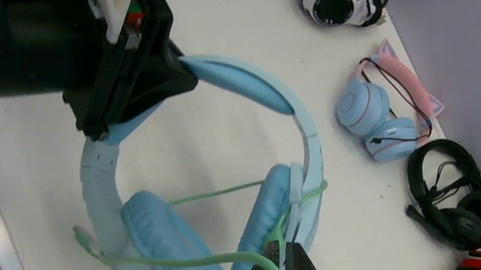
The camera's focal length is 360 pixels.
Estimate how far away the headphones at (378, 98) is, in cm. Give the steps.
Real size ≈ 15.6 cm
Edges: (354, 71), (420, 144)
Size in the image = √((420 - 354)² + (144 - 71)²) = 98 px
Depth = focal length · real size / size in the image = 360 · 15.6 / 98 = 57.3 cm
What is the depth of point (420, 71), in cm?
68.6
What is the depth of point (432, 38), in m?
0.64
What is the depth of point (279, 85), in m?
0.27
